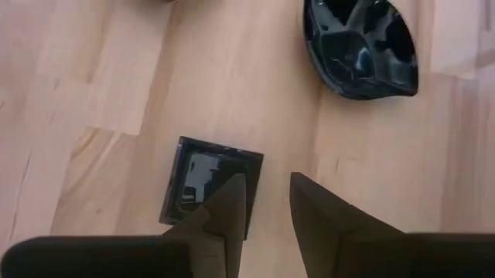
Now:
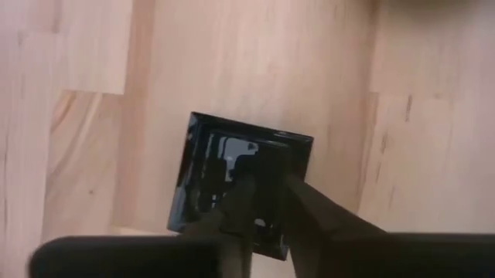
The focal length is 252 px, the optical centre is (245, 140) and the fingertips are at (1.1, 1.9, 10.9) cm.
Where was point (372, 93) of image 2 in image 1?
[315, 154]
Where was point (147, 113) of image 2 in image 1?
[155, 151]
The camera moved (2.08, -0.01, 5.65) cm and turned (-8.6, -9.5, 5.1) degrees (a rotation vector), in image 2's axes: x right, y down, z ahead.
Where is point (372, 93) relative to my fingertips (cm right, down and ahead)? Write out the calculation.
Match in image 1: (315, 154)
Lens distortion: small, but there's too little parallax to triangulate reliably
Depth by eye ≈ 13.3 cm
Right of the camera = (x - centre x) * depth / focal length = (372 - 245) * 13.3 / 252 = 6.7 cm
Down from the camera = (y - centre y) * depth / focal length = (93 - 140) * 13.3 / 252 = -2.5 cm
From the fingertips = (right, down, depth) - fingertips = (6.7, -2.5, 13.3) - (1.1, 1.9, 10.9) = (5.6, -4.4, 2.4) cm
Between the fingers? no
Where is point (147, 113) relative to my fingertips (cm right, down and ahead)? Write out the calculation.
Match in image 1: (155, 151)
Lens distortion: small
Corrected for the turn = (155, 151) rotated by (8.6, 9.5, -5.1) degrees = (199, 119)
Parallax in x = 199 - 147 = 52 px
Pixels from centre = 199 - 245 = -46 px
Depth = (focal length * move right - pixels from centre * move ahead) / parallax = (252 * 2.08 - (-46) * 5.65) / 52 = (524.16 - (-259.9)) / 52 = 784.06 / 52 = 15.1 cm
Right of the camera = (x - centre x) * depth / focal length = (147 - 245) * 15.1 / 252 = -5.9 cm
Down from the camera = (y - centre y) * depth / focal length = (113 - 140) * 15.1 / 252 = -1.6 cm
From the fingertips = (right, down, depth) - fingertips = (-5.9, -1.6, 15.1) - (1.1, 1.9, 10.9) = (-7.0, -3.5, 4.2) cm
Between the fingers? no
